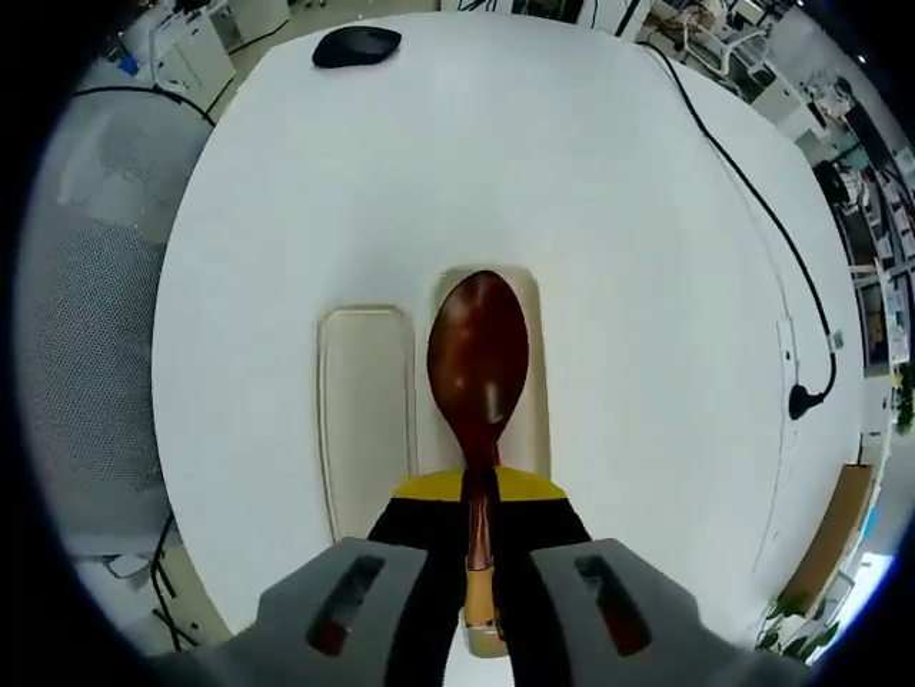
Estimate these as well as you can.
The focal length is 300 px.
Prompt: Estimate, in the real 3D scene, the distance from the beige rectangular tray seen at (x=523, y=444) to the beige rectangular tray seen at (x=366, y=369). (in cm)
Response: 9.2

